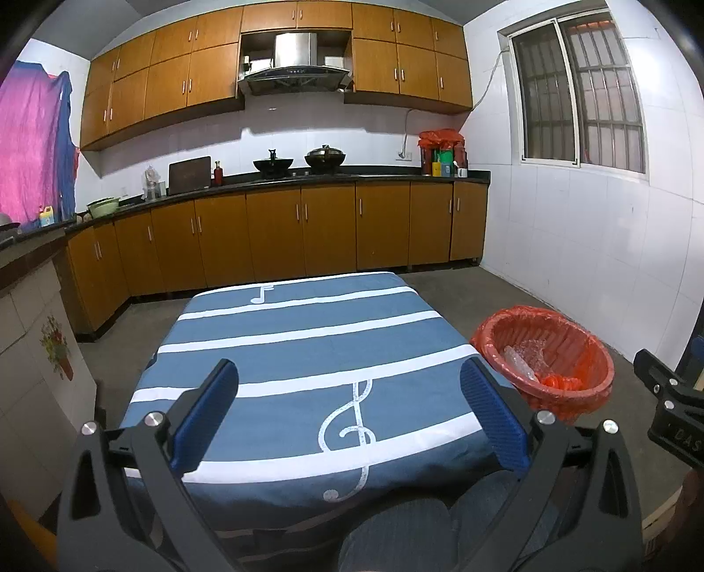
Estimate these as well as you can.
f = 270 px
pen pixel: not in view
striped tablecloth position in the image: column 304, row 335
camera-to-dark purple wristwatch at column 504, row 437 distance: no dark purple wristwatch visible
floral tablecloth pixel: no floral tablecloth in this image
